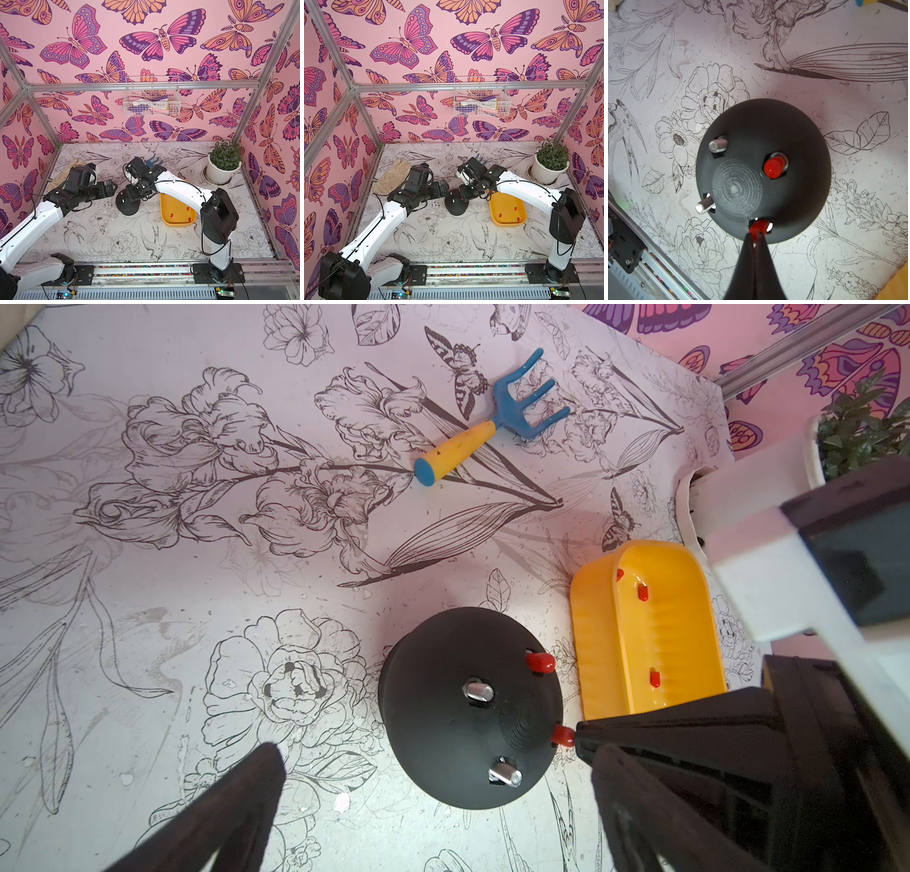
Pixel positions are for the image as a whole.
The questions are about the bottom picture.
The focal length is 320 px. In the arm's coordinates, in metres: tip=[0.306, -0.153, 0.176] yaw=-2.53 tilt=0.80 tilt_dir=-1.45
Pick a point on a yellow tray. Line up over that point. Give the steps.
Yellow tray: pixel (591, 624)
Spot straight below the gripper: (342, 700)
Offset right in the image ≈ 0.233 m
Offset up in the image ≈ 0.059 m
Image right, in the arm's axes = (cos(yaw), sin(yaw)) = (cos(-2.53), sin(-2.53)) = (-0.819, -0.574)
Image up, in the arm's axes = (-sin(yaw), cos(yaw)) = (0.574, -0.819)
Move = offset right * image right + offset up * image up = 0.233 * (-0.819, -0.574) + 0.059 * (0.574, -0.819) = (-0.157, -0.182) m
Goal = tip + move = (0.306, -0.153) + (-0.157, -0.182) = (0.149, -0.335) m
Distance to move = sqrt((-0.157)^2 + (-0.182)^2) = 0.240 m
Lined up before moving (within 0.02 m)? 0.240 >= 0.02, so no
